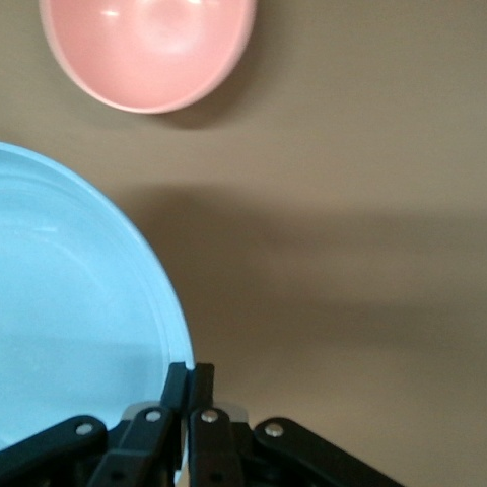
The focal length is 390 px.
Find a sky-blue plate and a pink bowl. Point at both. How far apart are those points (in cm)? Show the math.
Sky-blue plate: at (15, 316), depth ≈ 17.9 cm
Pink bowl: at (147, 46), depth ≈ 29.1 cm
Offset across the image ≈ 18.5 cm
Depth offset = 29.1 − 17.9 = 11.2 cm
Distance = √(offset across the image² + depth offset²) = √(18.5² + 11.2²) = 21.6 cm
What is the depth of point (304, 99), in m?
0.296
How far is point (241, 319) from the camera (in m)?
0.339
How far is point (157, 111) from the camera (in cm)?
26.0
